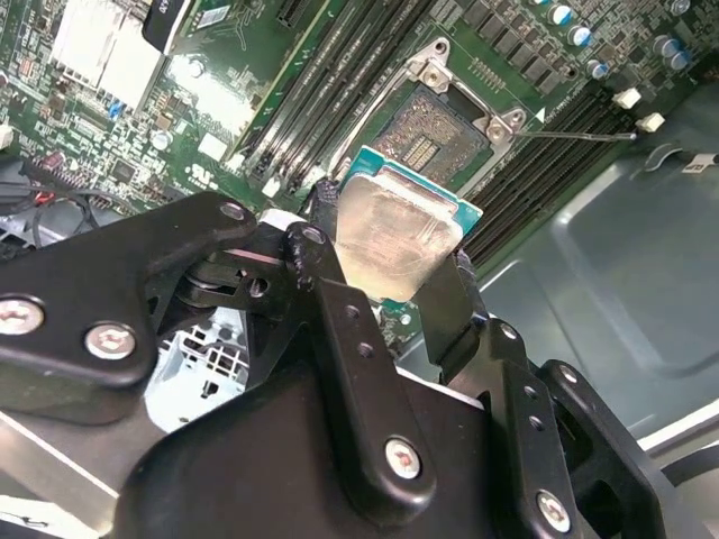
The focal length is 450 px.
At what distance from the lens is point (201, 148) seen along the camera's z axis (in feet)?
0.825

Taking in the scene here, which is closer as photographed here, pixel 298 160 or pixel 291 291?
pixel 291 291

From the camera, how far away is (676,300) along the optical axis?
185 millimetres

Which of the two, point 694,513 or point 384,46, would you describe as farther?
point 384,46

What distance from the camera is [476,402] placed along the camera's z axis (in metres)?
0.095

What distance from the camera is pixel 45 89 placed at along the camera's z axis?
0.766ft

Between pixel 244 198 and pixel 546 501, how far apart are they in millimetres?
237

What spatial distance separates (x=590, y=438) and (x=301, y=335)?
68 mm

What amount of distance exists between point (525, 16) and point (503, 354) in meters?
0.179

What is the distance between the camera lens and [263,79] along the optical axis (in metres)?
0.230

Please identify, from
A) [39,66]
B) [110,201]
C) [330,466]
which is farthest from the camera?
[110,201]

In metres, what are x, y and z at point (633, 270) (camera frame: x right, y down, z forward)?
(0.132, 0.001, 0.211)

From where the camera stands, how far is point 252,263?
0.340 ft

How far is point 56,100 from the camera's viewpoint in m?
0.235

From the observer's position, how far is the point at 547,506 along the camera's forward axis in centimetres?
6.7

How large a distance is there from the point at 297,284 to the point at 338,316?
1.8cm

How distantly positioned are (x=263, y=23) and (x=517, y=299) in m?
0.203

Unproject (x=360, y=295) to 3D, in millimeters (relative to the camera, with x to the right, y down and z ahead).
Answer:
(1, 6, 93)

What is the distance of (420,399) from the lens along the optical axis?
8.5 centimetres

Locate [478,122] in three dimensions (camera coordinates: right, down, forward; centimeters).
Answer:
(6.5, -7.7, 23.8)

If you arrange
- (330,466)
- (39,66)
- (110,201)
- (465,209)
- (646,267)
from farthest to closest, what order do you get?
(110,201) → (39,66) → (646,267) → (465,209) → (330,466)

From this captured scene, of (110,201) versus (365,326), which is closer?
(365,326)

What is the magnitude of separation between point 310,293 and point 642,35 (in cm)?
22.7
